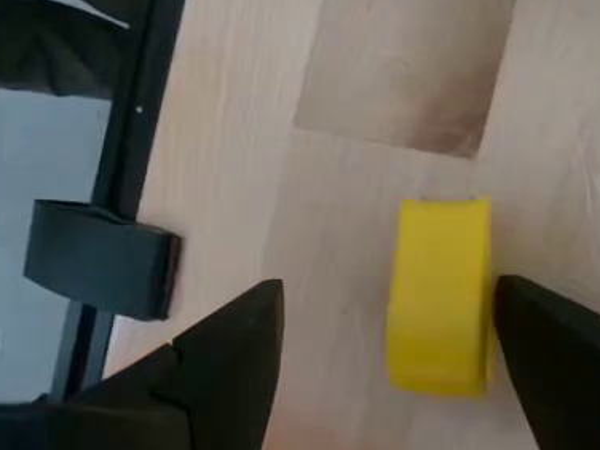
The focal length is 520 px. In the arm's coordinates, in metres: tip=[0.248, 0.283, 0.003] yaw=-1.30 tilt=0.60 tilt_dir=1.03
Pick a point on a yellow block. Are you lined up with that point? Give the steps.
Yellow block: at (439, 297)
Going straight down, the gripper lands at: (391, 298)
Error right in the image ≈ 0.013 m
Error up in the image ≈ 0.002 m
Image right, in the arm's axes = (cos(yaw), sin(yaw)) = (cos(-1.30), sin(-1.30)) = (0.267, -0.964)
Image up, in the arm's axes = (-sin(yaw), cos(yaw)) = (0.964, 0.267)
Move = error right × image right + error up × image up = 0.013 × (0.267, -0.964) + 0.002 × (0.964, 0.267) = (0.005, -0.012) m
Goal = tip + move = (0.248, 0.283) + (0.005, -0.012) = (0.253, 0.271) m
Length of the move = √(0.005² + (-0.012)²) = 0.013 m
Lined up (within 0.02 m)? 0.013 < 0.02, so yes
